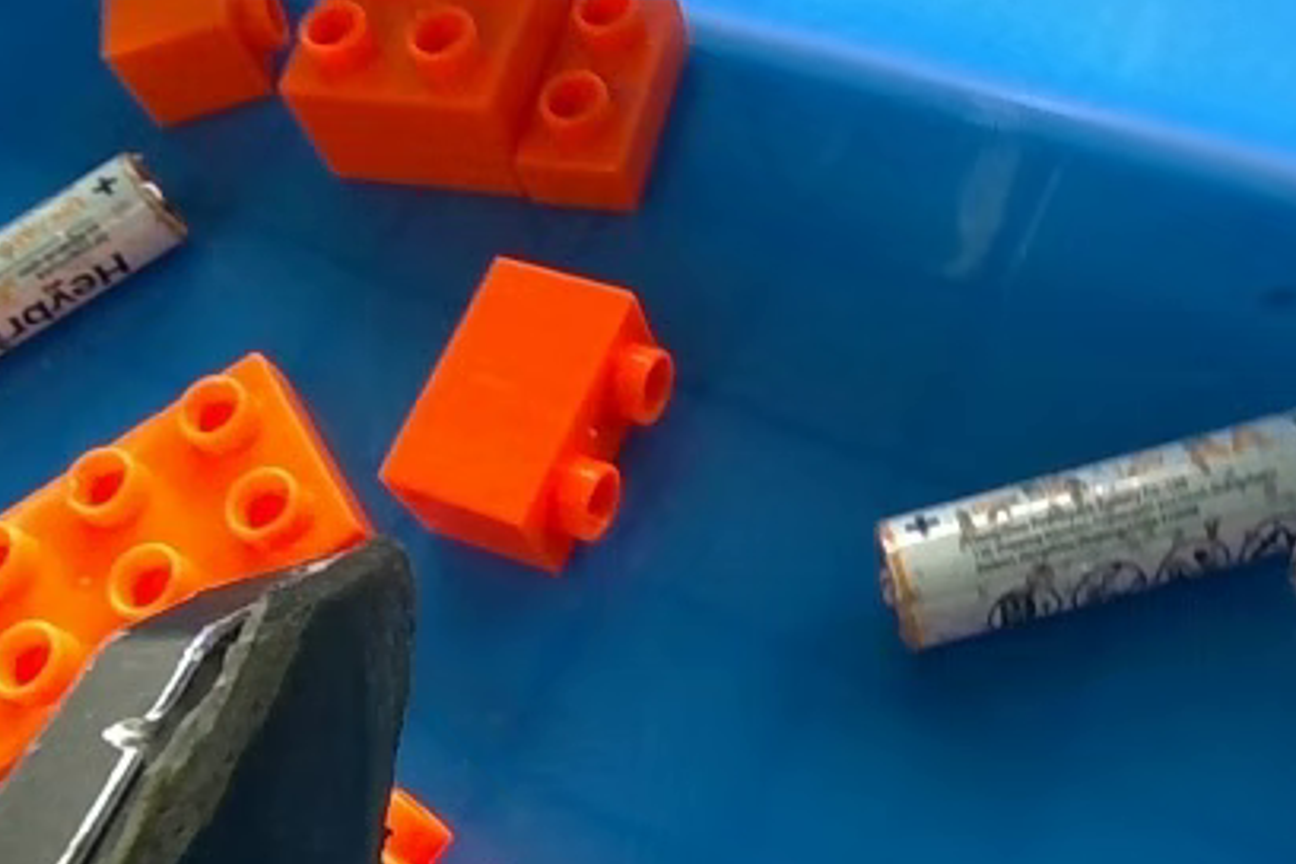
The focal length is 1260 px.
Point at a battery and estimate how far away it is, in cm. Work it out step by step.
Position in the image: (1122, 525)
Edges: (1102, 463), (1137, 592)
Size in pixels = sqrt((1137 - 1102)^2 + (592 - 463)^2) = 134 px
Actual size: about 1.4 cm
Depth = focal length * actual size / size in pixels = 1260 * 1.4 / 134 = 13.2 cm
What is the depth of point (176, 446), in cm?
15.1
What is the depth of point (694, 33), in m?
0.175
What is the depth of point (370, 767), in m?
0.086
